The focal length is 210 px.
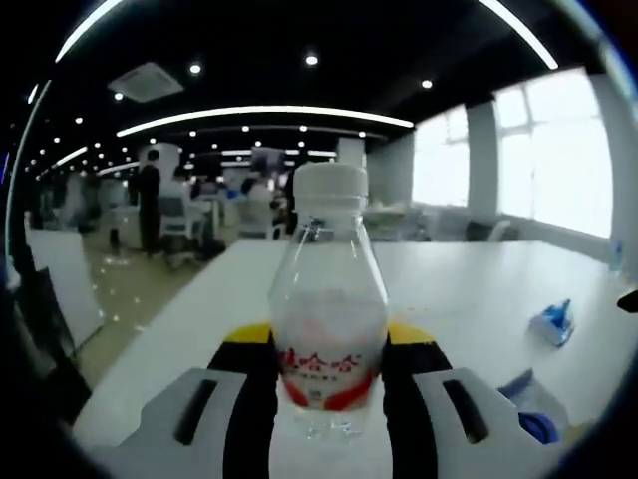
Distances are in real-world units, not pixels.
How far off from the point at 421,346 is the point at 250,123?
18.472 feet

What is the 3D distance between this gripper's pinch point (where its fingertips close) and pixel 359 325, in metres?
0.055

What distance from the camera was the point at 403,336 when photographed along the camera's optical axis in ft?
0.273

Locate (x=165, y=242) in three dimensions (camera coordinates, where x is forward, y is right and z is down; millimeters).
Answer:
(2211, -2133, 122)

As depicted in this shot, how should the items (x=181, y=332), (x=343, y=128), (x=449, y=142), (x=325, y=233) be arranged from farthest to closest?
1. (x=343, y=128)
2. (x=449, y=142)
3. (x=181, y=332)
4. (x=325, y=233)

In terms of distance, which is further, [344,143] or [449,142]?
[344,143]

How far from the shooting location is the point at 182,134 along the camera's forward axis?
161.18 inches

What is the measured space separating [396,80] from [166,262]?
442.2 centimetres

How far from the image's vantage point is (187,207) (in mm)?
2089

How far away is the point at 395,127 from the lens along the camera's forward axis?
4910mm

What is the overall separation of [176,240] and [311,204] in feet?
9.523

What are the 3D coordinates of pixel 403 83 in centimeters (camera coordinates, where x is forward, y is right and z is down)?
(271.8, 127.1, -250.9)

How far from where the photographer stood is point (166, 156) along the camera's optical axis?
4.290 metres

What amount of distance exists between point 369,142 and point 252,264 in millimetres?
6492

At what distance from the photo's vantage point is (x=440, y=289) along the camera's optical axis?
1.485ft

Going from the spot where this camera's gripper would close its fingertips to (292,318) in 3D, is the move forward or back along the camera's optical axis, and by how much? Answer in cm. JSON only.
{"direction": "back", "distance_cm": 5.0}

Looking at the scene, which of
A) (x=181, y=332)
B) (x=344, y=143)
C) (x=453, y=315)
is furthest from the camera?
(x=344, y=143)

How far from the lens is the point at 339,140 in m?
5.514

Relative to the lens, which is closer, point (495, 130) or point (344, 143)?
point (495, 130)

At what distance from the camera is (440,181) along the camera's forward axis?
3.432 meters

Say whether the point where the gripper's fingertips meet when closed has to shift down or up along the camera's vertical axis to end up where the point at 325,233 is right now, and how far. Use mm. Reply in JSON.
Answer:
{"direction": "up", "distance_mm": 51}

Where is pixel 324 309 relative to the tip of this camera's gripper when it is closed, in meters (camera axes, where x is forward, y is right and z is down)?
(-0.052, 0.002, -0.023)

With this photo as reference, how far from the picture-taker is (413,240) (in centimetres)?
258.0

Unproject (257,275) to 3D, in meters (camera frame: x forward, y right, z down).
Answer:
(0.506, -0.174, 0.106)

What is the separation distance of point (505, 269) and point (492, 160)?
2504 mm

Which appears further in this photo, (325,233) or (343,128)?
(343,128)

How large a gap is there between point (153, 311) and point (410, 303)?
2.131 m
